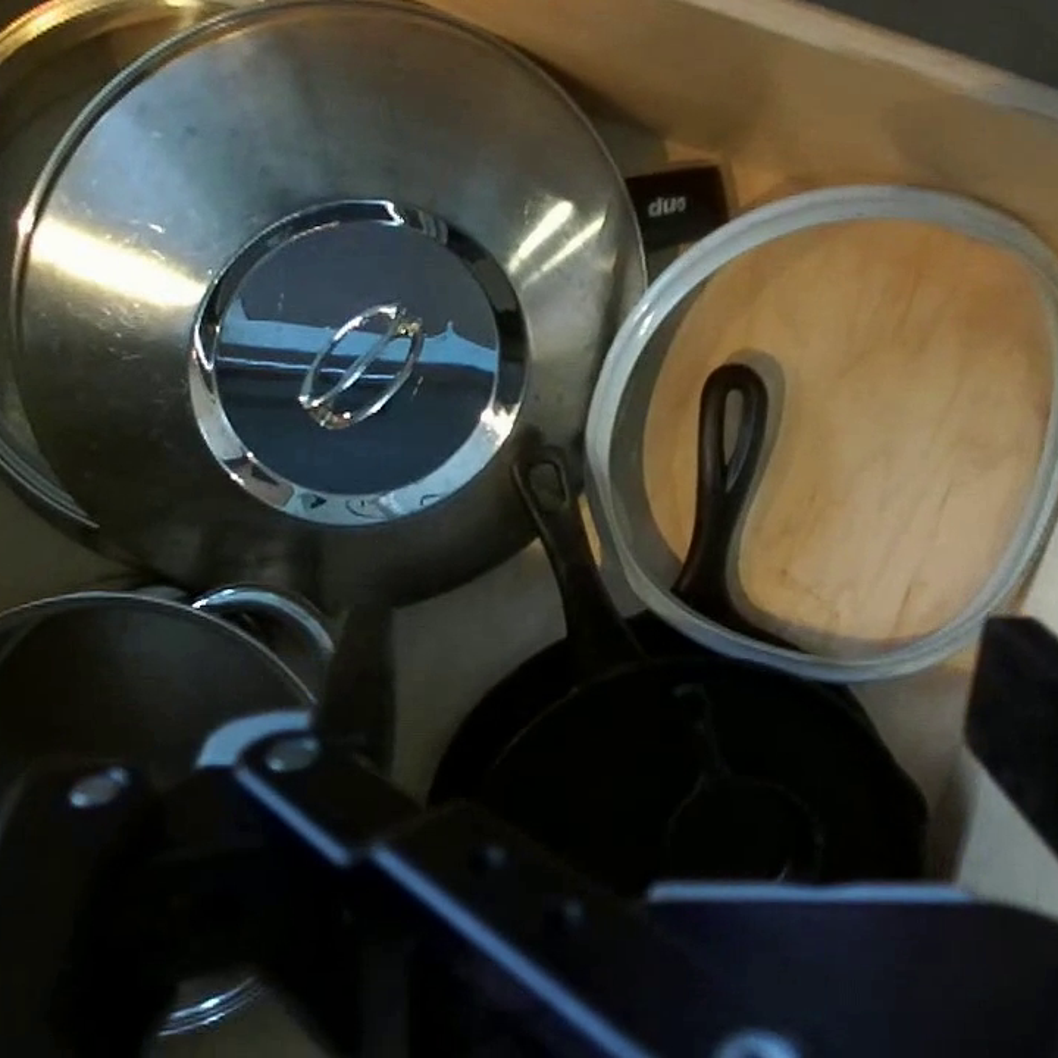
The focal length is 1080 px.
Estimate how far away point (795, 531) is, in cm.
35.1
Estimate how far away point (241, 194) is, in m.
0.29
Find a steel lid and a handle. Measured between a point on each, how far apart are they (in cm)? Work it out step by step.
Steel lid: at (331, 252), depth ≈ 29.5 cm
Handle: at (606, 648), depth ≈ 30.8 cm
Offset across the image ≈ 13.4 cm
Depth offset = 30.8 - 29.5 = 1.3 cm
Straight-line distance = sqrt(offset across the image^2 + depth offset^2) = sqrt(13.4^2 + 1.3^2) = 13.5 cm
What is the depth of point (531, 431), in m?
0.31
